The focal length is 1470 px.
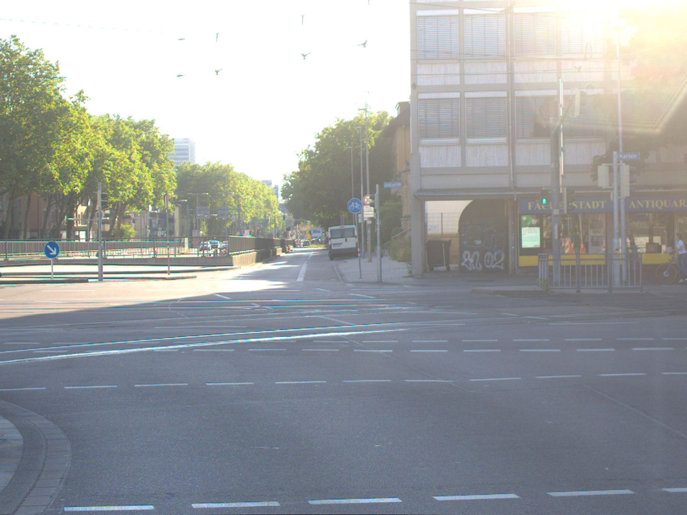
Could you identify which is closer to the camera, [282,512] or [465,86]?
[282,512]

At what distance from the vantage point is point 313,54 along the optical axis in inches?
1226

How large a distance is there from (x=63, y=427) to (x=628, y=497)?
4.98 m

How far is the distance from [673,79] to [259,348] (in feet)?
125

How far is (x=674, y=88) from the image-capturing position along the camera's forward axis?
5200 cm

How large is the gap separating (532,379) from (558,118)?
4051cm

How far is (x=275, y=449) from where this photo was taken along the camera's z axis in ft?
34.5

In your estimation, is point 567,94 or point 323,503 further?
point 567,94

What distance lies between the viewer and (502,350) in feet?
61.9

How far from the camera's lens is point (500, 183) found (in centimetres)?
5521

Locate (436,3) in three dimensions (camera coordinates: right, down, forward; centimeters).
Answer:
(350, -948, 5524)

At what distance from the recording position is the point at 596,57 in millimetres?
54782

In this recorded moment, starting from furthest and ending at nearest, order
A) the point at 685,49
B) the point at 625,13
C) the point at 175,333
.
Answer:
the point at 625,13 > the point at 685,49 > the point at 175,333

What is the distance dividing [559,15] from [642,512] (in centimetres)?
4816

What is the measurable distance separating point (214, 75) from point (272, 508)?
87.7 ft

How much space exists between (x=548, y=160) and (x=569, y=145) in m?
4.75

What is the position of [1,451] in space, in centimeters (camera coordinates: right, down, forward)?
(-238, 134, 1021)

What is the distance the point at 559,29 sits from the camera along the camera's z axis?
54775mm

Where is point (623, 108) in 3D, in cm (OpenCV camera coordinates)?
(1002, -531, 5285)

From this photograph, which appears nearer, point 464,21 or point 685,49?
point 685,49

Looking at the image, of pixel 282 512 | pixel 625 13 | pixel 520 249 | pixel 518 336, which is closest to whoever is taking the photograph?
pixel 282 512

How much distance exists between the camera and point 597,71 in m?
54.8

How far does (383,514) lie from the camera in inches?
315
